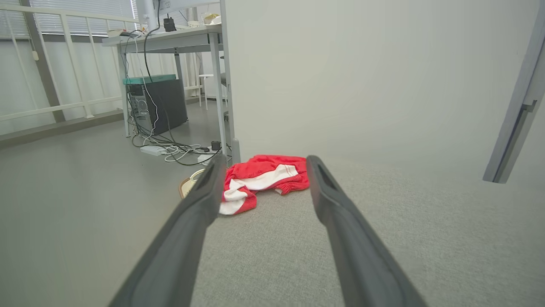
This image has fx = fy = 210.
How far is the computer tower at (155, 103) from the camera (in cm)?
183.6
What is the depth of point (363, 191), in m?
0.375
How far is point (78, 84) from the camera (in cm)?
208.5
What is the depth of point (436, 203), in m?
0.332
